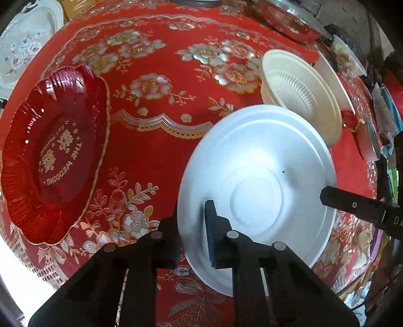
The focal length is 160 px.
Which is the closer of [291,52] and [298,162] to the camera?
[298,162]

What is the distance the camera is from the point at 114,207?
137 mm

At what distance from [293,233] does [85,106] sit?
0.272 m

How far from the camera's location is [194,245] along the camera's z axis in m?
0.090

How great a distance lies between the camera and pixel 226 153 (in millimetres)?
113

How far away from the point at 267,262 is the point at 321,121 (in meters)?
0.216

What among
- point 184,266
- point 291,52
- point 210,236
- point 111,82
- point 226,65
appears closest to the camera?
point 210,236

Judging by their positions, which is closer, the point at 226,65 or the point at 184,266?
the point at 184,266

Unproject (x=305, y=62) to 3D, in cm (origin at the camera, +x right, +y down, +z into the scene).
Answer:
(16.7, -15.6, 14.9)

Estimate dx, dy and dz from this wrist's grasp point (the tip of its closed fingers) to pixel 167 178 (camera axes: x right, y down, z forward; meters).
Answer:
(-0.026, -0.021, 0.018)

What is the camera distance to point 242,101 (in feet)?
0.569

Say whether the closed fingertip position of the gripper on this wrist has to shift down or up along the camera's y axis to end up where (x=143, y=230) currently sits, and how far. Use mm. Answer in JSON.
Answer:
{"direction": "down", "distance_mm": 29}

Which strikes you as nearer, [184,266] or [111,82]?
[184,266]

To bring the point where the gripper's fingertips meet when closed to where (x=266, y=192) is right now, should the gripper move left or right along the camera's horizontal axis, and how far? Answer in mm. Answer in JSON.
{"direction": "right", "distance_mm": 70}

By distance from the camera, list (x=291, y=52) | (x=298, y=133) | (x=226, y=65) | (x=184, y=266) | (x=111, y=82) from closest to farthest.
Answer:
(x=298, y=133), (x=184, y=266), (x=111, y=82), (x=226, y=65), (x=291, y=52)

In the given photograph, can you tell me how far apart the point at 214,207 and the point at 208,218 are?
1.2 cm

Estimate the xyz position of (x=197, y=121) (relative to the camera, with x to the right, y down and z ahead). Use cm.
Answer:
(0.4, -4.7, 16.2)

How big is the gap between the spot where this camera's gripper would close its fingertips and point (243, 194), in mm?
45

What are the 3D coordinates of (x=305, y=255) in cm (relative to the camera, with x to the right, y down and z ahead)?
(10.5, 8.5, 9.9)

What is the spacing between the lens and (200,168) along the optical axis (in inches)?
3.73

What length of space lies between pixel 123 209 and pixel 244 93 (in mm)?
194

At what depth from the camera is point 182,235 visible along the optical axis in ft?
0.286

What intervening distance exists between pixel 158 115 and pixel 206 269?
0.494ft

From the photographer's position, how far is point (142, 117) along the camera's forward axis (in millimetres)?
157

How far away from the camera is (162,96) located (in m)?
0.164

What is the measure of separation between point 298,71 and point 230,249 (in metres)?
0.251

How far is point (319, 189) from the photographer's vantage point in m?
0.111
